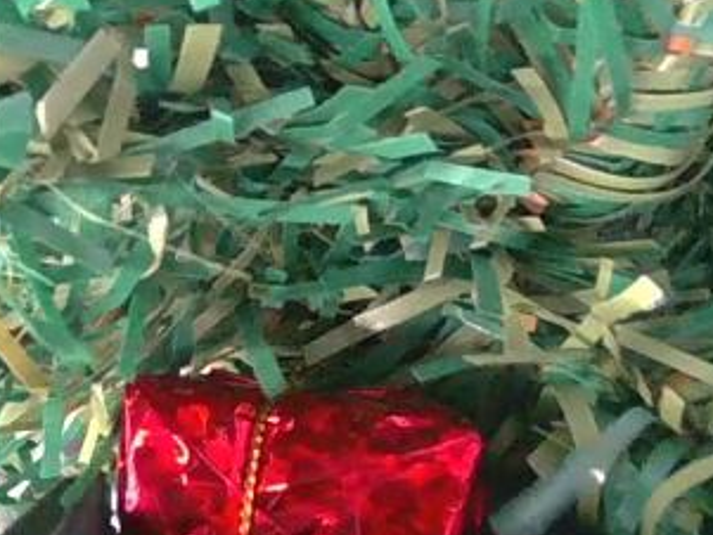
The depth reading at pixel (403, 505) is 80 mm.
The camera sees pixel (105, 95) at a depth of 81 mm.
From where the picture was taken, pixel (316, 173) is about 89 mm away.
